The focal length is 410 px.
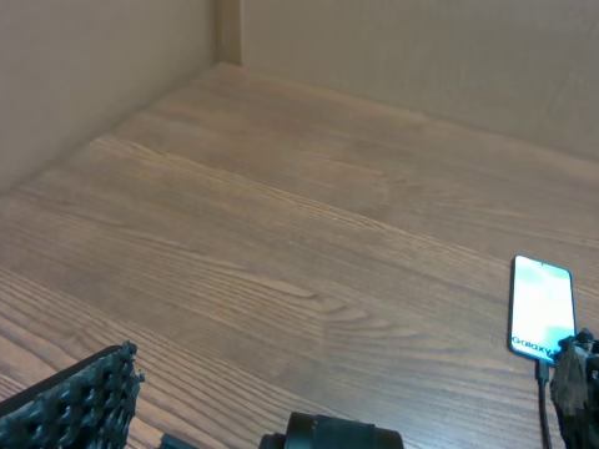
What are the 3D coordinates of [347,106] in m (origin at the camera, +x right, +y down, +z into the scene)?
(0.102, -0.248, 0.849)

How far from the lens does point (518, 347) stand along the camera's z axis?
440 mm

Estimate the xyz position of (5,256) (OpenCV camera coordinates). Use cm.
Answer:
(-35.5, 3.9, 51.7)

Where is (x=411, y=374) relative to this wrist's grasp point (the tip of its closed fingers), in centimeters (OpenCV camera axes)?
(11.2, 12.5, 32.4)

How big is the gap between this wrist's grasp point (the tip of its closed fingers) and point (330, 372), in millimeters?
346

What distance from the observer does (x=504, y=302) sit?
19.30 inches

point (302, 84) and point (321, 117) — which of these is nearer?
point (321, 117)

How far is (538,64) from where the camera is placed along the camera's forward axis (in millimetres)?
706

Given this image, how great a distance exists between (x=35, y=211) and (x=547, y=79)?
0.865 m

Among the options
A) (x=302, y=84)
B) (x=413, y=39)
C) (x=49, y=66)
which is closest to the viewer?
(x=49, y=66)

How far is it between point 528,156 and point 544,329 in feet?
1.355

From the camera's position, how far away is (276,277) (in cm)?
50.8

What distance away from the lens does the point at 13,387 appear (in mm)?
401

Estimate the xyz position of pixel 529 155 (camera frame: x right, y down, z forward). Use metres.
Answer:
(0.445, -0.134, 0.748)

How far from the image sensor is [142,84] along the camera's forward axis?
0.791 meters

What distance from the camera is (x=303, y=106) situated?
837 millimetres

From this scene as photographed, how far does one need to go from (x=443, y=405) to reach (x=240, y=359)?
0.697ft

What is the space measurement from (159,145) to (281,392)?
47.9 cm

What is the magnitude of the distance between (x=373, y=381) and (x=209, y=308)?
199 millimetres

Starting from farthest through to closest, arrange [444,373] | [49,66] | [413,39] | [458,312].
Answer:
[413,39] > [49,66] > [458,312] > [444,373]

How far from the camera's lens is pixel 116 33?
703mm

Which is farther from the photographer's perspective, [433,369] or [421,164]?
[421,164]

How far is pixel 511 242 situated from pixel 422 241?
13.5 centimetres

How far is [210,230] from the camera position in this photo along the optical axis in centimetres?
56.2

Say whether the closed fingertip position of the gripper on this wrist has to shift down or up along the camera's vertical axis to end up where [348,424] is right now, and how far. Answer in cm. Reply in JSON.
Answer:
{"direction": "down", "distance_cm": 8.0}

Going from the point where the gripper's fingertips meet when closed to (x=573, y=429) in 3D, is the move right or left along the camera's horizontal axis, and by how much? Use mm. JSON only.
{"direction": "right", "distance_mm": 52}

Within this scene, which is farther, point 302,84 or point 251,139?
point 302,84
